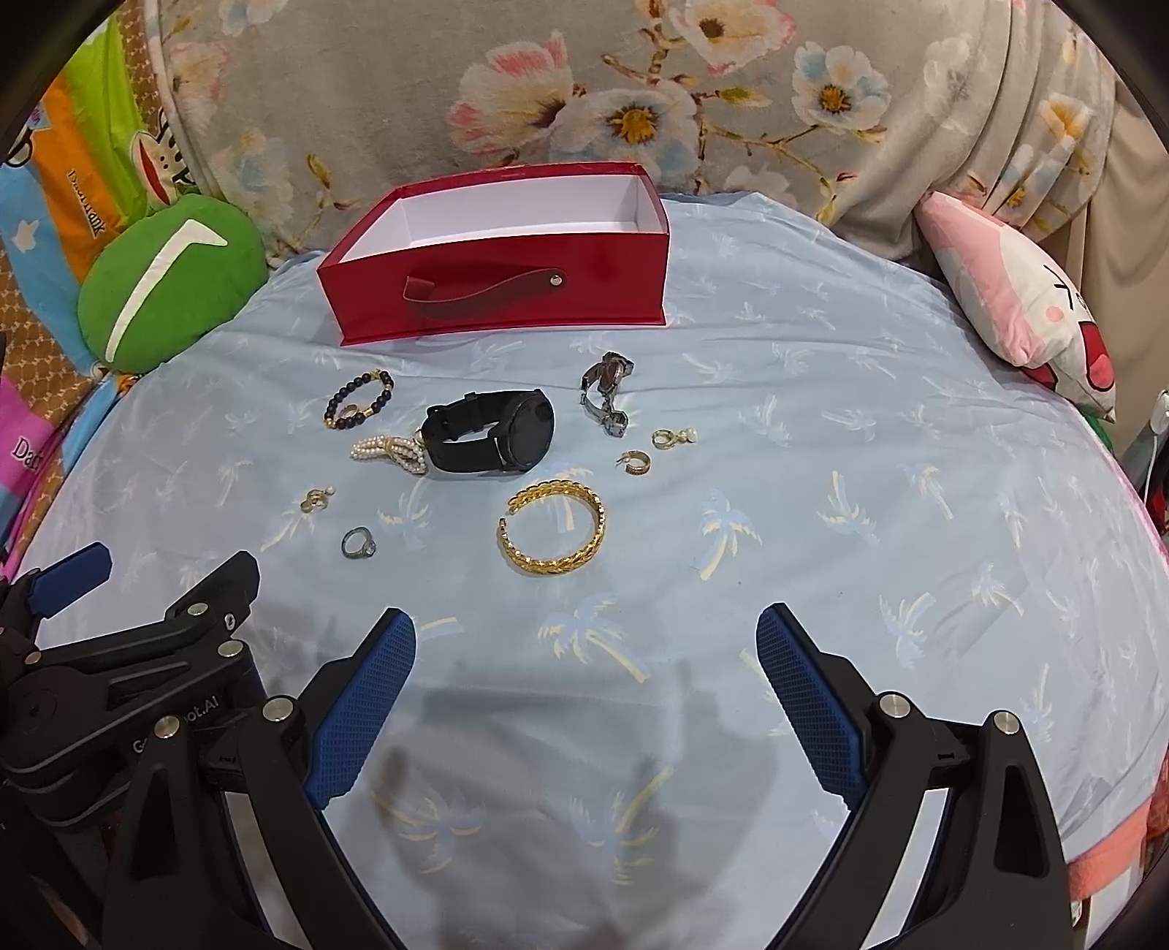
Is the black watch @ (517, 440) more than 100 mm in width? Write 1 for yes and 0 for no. 0
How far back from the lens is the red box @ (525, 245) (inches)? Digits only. 13.0
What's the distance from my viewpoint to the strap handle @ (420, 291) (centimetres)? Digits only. 34.7
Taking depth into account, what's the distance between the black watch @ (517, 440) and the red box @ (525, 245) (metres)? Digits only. 0.188
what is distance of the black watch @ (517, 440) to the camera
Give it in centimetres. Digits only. 25.6
